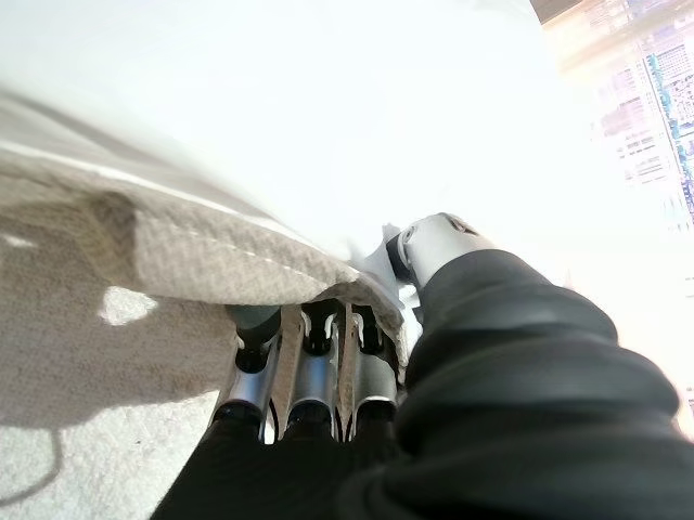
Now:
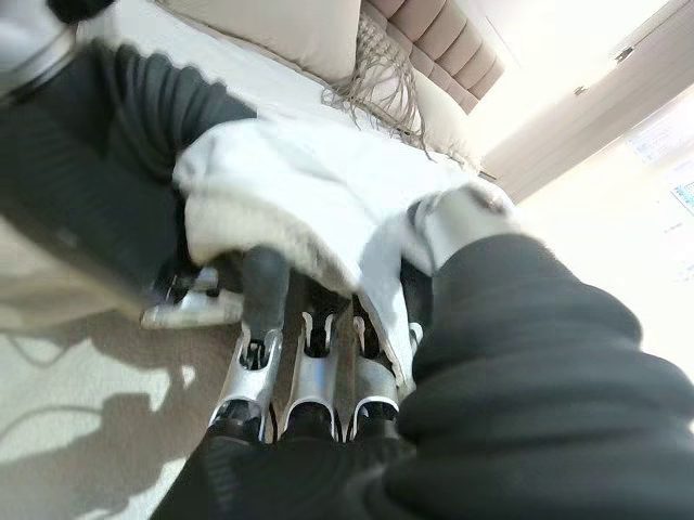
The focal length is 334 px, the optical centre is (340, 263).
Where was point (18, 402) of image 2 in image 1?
out of view
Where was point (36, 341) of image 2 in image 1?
out of view
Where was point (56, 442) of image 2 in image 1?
out of view
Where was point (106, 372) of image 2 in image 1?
out of view
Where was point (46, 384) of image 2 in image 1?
out of view
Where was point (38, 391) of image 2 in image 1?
out of view
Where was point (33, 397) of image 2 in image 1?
out of view
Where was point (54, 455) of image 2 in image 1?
out of view
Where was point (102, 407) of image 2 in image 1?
out of view
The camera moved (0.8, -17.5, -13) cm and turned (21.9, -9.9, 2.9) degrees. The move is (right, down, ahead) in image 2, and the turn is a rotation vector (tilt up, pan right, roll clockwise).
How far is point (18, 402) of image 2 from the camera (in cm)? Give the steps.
Same point in image 1: out of view, so can't triangulate
Estimated depth ≈ 27.1 cm
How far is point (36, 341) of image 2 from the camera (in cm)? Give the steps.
Same point in image 1: out of view, so can't triangulate
Estimated depth ≈ 28.2 cm
